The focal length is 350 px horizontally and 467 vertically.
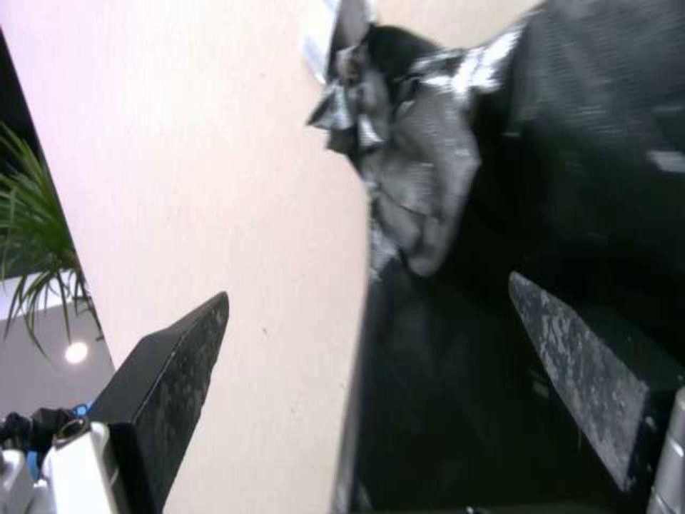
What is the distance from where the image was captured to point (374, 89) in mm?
143

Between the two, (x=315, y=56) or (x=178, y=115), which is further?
(x=178, y=115)

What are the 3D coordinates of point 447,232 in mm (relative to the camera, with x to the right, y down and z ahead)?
(40, -7, 131)

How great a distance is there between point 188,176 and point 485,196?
0.284m

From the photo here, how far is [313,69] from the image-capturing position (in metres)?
0.210

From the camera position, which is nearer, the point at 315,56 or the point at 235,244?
the point at 315,56

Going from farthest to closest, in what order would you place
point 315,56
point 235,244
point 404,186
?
point 235,244, point 315,56, point 404,186

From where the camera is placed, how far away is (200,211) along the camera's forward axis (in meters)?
0.320

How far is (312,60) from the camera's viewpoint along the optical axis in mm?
210

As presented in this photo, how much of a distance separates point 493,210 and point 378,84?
60mm

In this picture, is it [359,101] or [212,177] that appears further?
[212,177]

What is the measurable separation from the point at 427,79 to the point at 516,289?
67 mm

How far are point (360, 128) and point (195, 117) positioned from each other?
0.697 feet

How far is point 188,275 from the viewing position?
1.167 feet

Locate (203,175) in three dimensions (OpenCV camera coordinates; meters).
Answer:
(-0.126, -0.055, 0.310)

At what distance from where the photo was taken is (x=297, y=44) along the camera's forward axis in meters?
0.215

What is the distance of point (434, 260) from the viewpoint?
13.8cm

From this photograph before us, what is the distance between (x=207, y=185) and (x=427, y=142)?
0.234 m

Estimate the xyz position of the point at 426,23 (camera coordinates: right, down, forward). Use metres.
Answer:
(0.040, -0.085, 0.165)

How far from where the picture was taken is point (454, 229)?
5.11 inches

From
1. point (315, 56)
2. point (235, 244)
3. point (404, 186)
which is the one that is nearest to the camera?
point (404, 186)

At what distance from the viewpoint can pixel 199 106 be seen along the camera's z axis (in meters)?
0.297

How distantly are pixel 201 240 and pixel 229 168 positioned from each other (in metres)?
0.076
